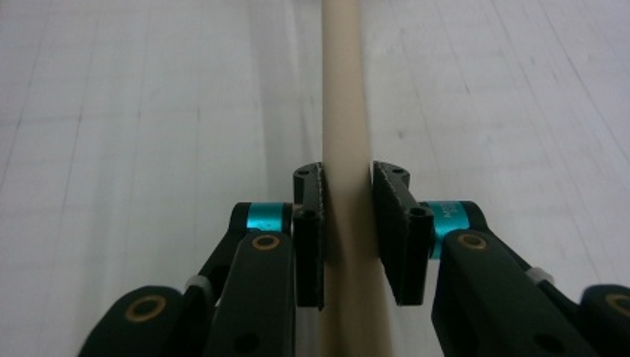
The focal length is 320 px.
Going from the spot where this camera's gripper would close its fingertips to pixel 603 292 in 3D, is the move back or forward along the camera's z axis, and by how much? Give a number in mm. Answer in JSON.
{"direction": "back", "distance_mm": 65}

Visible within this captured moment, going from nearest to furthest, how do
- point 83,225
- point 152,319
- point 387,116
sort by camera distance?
point 152,319, point 83,225, point 387,116

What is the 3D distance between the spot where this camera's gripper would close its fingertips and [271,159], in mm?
33

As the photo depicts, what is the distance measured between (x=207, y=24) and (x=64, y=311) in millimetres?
130

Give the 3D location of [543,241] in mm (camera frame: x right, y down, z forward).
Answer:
(86, 24, 121)

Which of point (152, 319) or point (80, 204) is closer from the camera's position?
point (152, 319)

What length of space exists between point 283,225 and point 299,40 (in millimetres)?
107

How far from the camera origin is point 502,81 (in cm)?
14.9

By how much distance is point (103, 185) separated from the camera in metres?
0.12

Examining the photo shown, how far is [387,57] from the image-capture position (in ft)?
0.49

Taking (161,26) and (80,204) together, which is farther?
(161,26)

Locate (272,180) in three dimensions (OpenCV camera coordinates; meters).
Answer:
(-0.016, 0.001, 0.125)

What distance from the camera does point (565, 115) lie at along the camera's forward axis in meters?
0.14

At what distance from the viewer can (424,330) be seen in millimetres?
105

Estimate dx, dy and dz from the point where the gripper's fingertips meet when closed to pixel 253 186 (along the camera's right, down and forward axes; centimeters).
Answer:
(-3.2, -0.3, 1.1)

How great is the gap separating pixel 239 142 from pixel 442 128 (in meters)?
0.09

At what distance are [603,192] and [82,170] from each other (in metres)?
0.21

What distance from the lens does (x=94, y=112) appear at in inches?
5.21

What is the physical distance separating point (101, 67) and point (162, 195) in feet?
0.23

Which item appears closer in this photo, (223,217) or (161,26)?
(223,217)

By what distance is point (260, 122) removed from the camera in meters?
0.13

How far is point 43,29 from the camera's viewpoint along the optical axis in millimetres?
147

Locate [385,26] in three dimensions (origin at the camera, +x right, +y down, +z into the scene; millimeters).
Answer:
(35, -74, 158)

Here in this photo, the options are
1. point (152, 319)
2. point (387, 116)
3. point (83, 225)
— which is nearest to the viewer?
point (152, 319)

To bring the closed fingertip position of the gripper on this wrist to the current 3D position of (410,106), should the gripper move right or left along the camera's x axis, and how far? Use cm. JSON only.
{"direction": "right", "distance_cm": 3.3}

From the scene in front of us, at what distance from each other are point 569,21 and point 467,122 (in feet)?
0.30

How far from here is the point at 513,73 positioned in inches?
5.92
